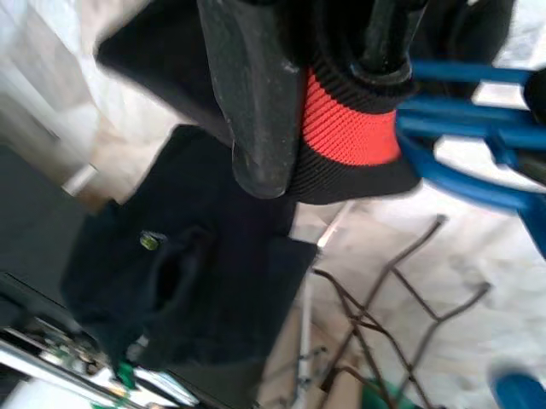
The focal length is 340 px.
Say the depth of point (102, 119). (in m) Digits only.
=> 1.150
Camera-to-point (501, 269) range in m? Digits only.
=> 1.162
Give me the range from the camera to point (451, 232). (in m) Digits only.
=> 1.101
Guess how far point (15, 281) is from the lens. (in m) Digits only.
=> 0.944
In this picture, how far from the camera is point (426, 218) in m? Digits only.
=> 1.086
